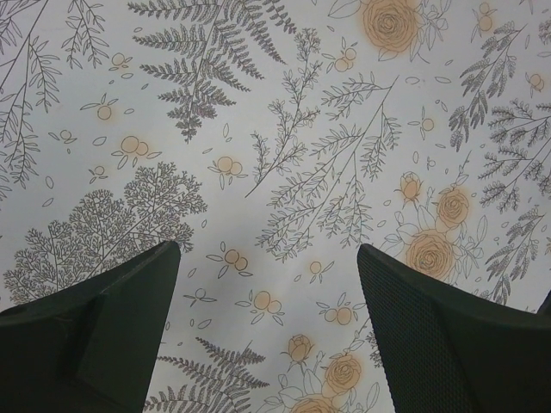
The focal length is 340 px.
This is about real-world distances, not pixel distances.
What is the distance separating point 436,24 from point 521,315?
240mm

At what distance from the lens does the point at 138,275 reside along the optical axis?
106mm

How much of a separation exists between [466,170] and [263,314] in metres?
0.18

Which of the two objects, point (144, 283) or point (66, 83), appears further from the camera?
point (66, 83)

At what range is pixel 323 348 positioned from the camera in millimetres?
239

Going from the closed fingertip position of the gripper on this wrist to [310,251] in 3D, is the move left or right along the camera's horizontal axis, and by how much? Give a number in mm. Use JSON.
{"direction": "right", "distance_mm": 30}

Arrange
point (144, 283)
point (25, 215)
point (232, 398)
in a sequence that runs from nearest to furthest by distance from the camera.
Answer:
point (144, 283), point (25, 215), point (232, 398)

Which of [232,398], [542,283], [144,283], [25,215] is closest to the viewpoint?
[144,283]

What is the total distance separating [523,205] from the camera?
0.26m

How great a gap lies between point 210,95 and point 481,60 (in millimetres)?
203

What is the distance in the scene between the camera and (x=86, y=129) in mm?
204

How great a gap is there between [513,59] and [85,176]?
31.7cm

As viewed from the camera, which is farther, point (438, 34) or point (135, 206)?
point (438, 34)

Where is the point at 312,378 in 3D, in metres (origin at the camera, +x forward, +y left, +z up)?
(0.238, -0.031, -0.120)

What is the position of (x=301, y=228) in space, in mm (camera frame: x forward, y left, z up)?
(231, -23, -13)

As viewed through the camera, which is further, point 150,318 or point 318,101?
point 318,101

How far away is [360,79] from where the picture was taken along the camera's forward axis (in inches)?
9.19

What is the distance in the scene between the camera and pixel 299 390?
0.24 metres

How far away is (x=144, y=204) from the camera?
0.697 ft

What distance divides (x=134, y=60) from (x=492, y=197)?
27.3 cm

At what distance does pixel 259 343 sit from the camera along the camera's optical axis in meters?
0.23

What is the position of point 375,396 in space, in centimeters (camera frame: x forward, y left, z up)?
(24.8, -7.9, -13.8)

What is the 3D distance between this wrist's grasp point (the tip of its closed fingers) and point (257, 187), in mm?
82

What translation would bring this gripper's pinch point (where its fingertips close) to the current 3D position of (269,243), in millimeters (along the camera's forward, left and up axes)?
(79, -2, -5)

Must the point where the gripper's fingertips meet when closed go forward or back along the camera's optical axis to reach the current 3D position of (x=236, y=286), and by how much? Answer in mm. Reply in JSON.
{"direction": "forward", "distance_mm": 76}

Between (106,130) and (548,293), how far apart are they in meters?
0.35

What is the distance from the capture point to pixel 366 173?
238mm
